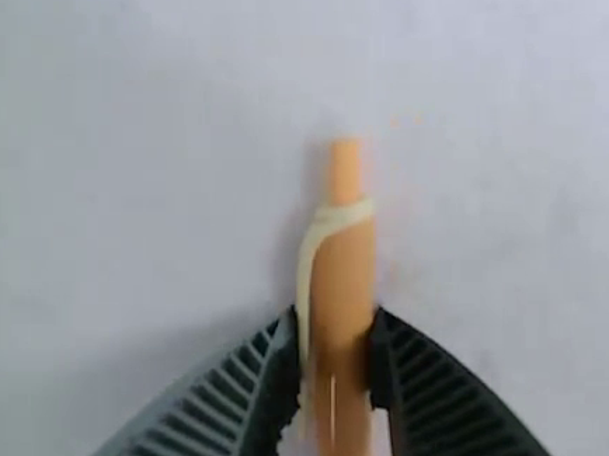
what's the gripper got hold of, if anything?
it's holding a slim orange stick-like thing with a pale band around it.
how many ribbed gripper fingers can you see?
there are two ribbed fingers in view.
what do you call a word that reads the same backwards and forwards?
it's called a palindrome.
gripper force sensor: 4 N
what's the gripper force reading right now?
the gripper force sensor reads 4 N.
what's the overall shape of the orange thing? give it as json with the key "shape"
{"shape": "long and thin, with a narrower tip"}
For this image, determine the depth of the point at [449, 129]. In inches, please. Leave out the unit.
4.7
